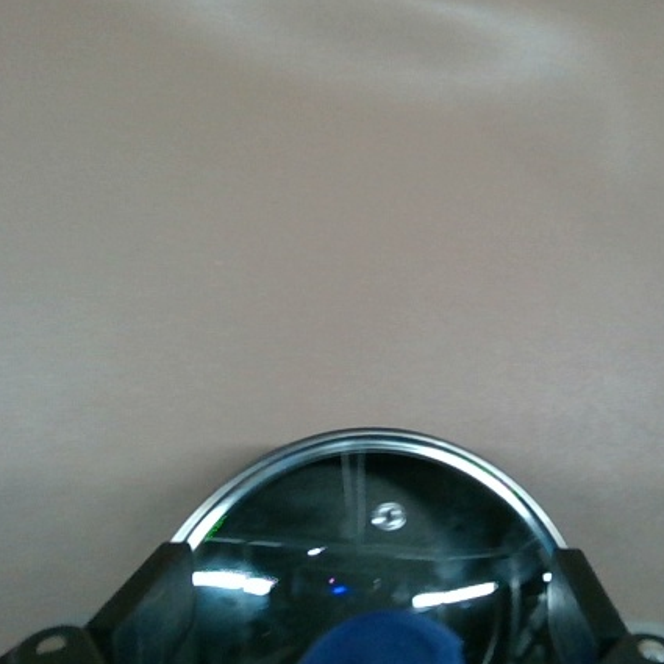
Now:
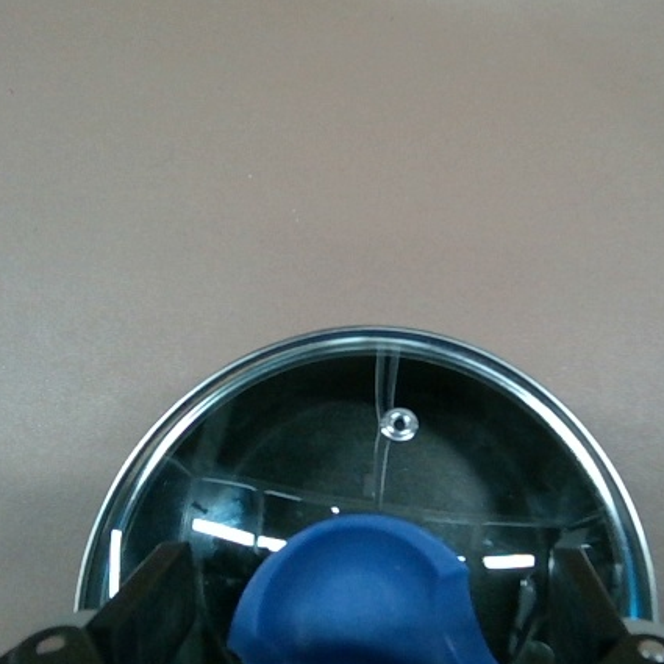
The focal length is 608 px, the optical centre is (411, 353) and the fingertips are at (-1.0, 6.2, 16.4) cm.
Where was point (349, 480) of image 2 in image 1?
[326, 527]
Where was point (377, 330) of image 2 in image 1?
[365, 430]
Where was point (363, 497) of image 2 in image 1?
[340, 540]
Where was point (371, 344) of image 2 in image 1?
[360, 442]
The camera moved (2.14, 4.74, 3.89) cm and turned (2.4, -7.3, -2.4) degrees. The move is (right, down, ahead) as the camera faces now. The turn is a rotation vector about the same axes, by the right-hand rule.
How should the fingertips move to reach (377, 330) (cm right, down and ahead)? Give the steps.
Match in image 1: (365, 430)
Lens distortion: small
Without the rotation = (365, 430) rotated by (-2.4, 7.3, 2.4) degrees = (439, 456)
Shift in y = 456 - 330 = 126 px
Pixels from centre = 456 - 353 = 103 px
Depth = (focal length * move down - pixels from centre * move ahead) / shift = (608 * 4.74 - 103 * 3.89) / 126 = (2881.92 - 400.67) / 126 = 2481.25 / 126 = 19.7 cm
Right of the camera = (x - centre x) * depth / focal length = (377 - 411) * 19.7 / 608 = -1.1 cm
Down from the camera = (y - centre y) * depth / focal length = (330 - 353) * 19.7 / 608 = -0.7 cm
From the fingertips = (right, down, depth) - fingertips = (-1.1, -0.7, 19.7) - (-1.0, 6.2, 16.4) = (-0.1, -6.9, 3.3) cm
Between the fingers? no
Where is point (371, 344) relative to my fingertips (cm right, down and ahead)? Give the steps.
Match in image 1: (360, 442)
Lens distortion: small
Without the rotation = (360, 442) rotated by (-2.4, 7.3, 2.4) degrees = (433, 467)
Shift in y = 467 - 344 = 123 px
Pixels from centre = 467 - 353 = 114 px
Depth = (focal length * move down - pixels from centre * move ahead) / shift = (608 * 4.74 - 114 * 3.89) / 123 = (2881.92 - 443.46) / 123 = 2438.46 / 123 = 19.8 cm
Right of the camera = (x - centre x) * depth / focal length = (371 - 411) * 19.8 / 608 = -1.3 cm
Down from the camera = (y - centre y) * depth / focal length = (344 - 353) * 19.8 / 608 = -0.3 cm
From the fingertips = (right, down, depth) - fingertips = (-1.3, -0.3, 19.8) - (-1.0, 6.2, 16.4) = (-0.3, -6.5, 3.4) cm
Between the fingers? no
